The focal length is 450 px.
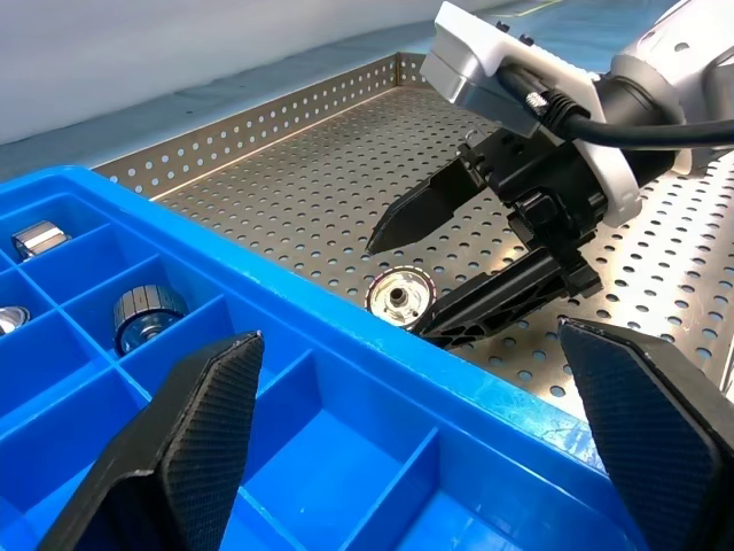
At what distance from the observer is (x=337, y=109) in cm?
50.8

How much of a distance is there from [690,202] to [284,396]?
1.045ft

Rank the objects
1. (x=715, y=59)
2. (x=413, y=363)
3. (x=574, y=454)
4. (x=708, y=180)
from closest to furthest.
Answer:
(x=574, y=454), (x=413, y=363), (x=715, y=59), (x=708, y=180)

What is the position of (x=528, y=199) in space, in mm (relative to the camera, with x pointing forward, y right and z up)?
(180, 65, 33)

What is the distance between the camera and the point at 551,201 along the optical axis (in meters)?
0.18

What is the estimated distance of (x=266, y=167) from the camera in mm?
407

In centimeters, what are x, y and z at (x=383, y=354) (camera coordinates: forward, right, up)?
(14.1, 0.5, -2.3)

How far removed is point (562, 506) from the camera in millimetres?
116

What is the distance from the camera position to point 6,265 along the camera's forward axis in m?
0.23

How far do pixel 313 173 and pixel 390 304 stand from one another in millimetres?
191

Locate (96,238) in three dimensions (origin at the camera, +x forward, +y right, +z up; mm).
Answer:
(253, -154, 24)

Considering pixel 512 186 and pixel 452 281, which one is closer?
pixel 512 186

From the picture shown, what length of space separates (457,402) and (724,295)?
20.5cm

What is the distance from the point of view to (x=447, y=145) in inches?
16.37

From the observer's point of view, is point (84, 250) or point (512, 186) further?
point (84, 250)

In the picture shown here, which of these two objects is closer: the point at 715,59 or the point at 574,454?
the point at 574,454

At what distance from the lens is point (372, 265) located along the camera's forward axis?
0.27 metres

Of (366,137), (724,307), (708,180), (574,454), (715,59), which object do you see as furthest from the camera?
(366,137)

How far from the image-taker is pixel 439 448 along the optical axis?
143 mm

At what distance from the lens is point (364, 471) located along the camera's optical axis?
167 mm

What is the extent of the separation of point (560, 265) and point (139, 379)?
0.577 ft

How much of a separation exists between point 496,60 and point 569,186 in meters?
0.06

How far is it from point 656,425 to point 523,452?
53mm
